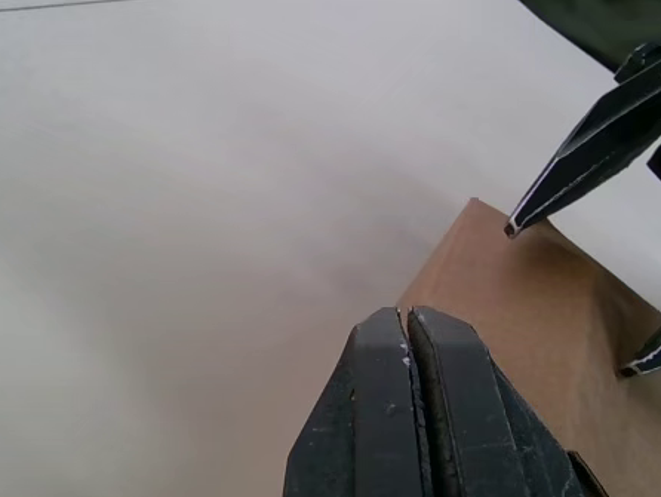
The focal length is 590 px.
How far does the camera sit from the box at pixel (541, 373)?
4.4 in
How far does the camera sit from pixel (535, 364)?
4.5 in
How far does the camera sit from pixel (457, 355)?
2.9 in
